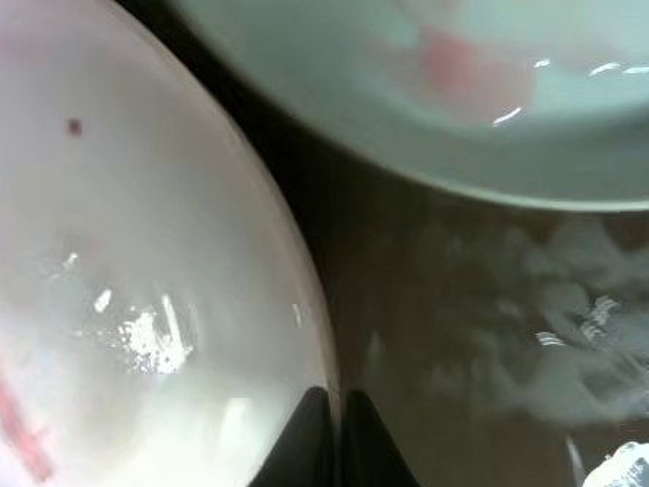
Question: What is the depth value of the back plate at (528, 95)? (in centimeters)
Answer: 10.0 cm

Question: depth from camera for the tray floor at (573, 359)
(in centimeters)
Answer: 11.1 cm

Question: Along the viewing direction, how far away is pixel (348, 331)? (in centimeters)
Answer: 12.4 cm

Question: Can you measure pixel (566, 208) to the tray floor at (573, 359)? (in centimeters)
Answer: 3.7 cm

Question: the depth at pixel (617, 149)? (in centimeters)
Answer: 9.8 cm

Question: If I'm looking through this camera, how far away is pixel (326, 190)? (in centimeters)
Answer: 11.7 cm

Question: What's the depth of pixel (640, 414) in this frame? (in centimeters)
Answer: 10.9 cm

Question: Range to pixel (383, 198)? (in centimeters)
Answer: 11.4 cm

